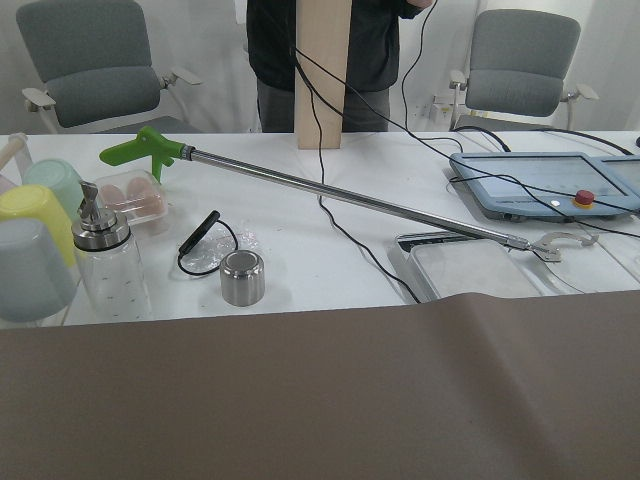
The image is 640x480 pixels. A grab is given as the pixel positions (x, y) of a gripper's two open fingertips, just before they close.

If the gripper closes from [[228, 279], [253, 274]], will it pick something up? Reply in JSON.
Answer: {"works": false, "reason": "too_narrow"}

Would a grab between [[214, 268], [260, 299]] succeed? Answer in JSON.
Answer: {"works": true}

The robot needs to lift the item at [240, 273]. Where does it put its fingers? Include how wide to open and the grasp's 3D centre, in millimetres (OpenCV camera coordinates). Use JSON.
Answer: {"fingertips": [[212, 282], [272, 278]], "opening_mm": 77, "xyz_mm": [-102, 49, 610]}

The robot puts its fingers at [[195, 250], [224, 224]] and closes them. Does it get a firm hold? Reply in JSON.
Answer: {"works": true}

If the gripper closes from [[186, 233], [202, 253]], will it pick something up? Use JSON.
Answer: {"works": true}

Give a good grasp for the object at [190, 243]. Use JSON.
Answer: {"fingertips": [[187, 233], [207, 251]]}

